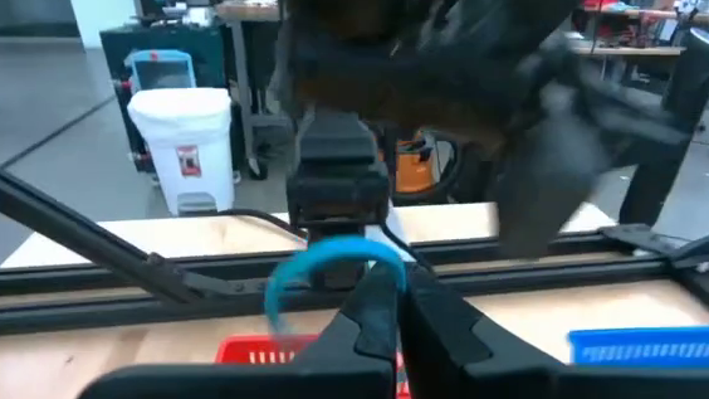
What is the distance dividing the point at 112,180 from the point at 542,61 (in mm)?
2611

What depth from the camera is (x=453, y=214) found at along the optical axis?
1.785ft

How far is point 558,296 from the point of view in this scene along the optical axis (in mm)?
409

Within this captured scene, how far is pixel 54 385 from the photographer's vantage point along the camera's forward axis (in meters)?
0.310

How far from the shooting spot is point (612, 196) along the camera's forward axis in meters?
2.398

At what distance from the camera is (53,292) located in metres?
0.388

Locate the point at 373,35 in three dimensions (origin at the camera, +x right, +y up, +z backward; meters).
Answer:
(0.009, 0.076, -0.191)

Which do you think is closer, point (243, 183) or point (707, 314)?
point (707, 314)

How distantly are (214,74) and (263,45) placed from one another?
0.372 m

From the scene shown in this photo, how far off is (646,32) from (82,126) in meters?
4.334

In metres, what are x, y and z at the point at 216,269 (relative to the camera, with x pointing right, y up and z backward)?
(-0.138, -0.071, -0.409)

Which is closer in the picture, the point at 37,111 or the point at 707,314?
the point at 707,314

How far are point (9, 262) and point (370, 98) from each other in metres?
0.453

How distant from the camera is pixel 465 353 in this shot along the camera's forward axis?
2.41 inches

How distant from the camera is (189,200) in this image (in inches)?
82.40

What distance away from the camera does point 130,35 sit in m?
2.020

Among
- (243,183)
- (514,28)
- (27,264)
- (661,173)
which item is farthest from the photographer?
(243,183)
